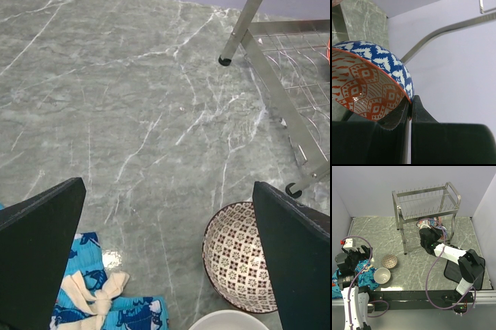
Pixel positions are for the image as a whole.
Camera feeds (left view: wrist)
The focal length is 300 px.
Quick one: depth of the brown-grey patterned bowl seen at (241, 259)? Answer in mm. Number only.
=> 365
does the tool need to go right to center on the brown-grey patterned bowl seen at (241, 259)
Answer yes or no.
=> Yes.
